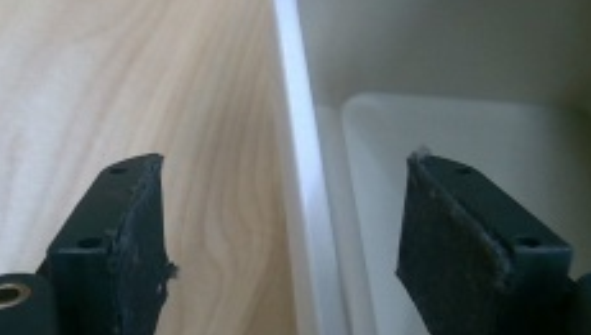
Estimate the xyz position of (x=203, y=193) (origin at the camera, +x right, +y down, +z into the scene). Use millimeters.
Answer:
(-33, 9, 194)

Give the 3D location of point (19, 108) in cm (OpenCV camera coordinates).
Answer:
(-9.7, -2.1, 19.0)

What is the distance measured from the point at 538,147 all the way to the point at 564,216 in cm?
3.0

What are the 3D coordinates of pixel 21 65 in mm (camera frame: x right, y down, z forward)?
(-100, -38, 199)

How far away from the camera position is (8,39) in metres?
0.202

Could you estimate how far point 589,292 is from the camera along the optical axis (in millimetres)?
76

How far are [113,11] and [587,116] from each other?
201 mm

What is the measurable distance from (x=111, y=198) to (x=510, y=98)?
19.4 centimetres

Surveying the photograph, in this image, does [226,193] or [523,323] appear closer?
[523,323]

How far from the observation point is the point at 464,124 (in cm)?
23.3

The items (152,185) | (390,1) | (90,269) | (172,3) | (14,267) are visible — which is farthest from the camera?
(172,3)

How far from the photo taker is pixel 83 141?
0.190m

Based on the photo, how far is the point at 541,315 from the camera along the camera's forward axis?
0.081 meters

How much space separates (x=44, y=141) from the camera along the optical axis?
7.33 inches

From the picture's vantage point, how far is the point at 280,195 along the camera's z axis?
0.202 m

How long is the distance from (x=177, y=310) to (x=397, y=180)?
0.096 meters

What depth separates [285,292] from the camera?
184 mm

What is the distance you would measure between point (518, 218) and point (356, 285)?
0.360 feet

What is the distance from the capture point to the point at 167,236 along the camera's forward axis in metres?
0.182

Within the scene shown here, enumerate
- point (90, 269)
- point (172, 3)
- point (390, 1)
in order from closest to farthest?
point (90, 269) < point (390, 1) < point (172, 3)

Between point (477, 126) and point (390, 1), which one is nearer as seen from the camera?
point (390, 1)

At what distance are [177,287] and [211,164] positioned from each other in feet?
0.156

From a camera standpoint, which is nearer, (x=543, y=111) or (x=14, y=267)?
(x=14, y=267)
